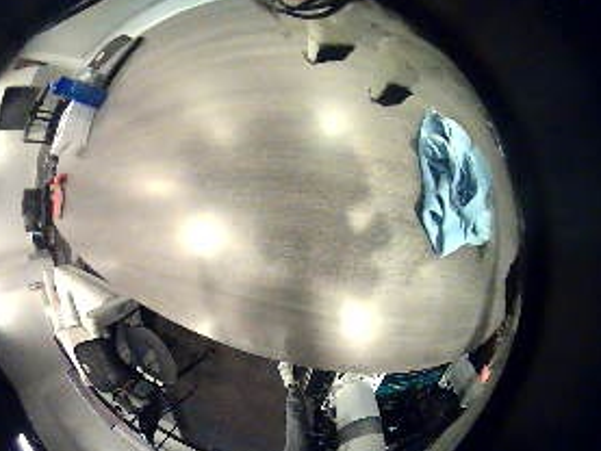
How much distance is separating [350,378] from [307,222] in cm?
36.8

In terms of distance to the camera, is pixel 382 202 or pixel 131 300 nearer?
pixel 382 202

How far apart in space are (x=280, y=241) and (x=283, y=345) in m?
0.159

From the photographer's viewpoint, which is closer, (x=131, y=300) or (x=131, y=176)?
(x=131, y=176)

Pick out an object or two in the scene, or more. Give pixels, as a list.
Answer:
- cloth (454, 183)

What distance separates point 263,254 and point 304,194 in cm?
9.4

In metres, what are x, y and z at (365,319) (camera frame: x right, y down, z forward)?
(0.102, 0.126, 0.213)

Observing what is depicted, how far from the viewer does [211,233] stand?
0.672ft

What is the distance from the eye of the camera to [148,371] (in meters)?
0.471

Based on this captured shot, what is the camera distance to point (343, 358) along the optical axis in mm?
211

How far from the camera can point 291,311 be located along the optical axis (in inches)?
8.19

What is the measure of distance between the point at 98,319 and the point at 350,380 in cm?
142.5

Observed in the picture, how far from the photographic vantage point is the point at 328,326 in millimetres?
210

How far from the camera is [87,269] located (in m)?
0.739

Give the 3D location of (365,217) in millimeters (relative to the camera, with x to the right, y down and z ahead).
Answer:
(83, -11, 215)

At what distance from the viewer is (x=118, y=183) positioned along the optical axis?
0.644 feet

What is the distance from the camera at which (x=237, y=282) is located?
0.673 ft

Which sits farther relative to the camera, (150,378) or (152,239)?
(150,378)
